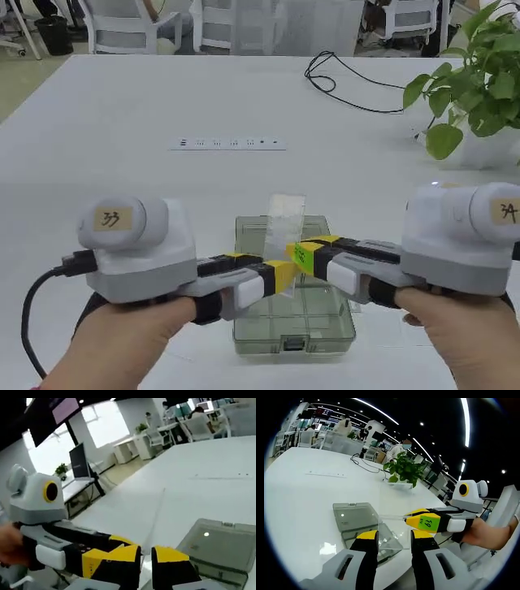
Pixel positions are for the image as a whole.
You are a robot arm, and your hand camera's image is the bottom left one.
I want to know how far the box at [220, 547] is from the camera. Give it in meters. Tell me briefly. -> Maybe 0.226 metres.
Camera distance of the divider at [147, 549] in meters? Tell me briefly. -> 0.355 metres from the camera.
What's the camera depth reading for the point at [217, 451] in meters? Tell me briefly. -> It's roughly 0.676 metres from the lens.
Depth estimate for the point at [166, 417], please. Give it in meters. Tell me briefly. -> The point at [166, 417] sits about 3.670 metres away.
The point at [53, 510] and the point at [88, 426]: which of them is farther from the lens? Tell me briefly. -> the point at [88, 426]
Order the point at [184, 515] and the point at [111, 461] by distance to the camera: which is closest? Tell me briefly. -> The closer one is the point at [184, 515].
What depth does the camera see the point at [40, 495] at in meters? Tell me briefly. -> Roughly 0.148 metres from the viewpoint.
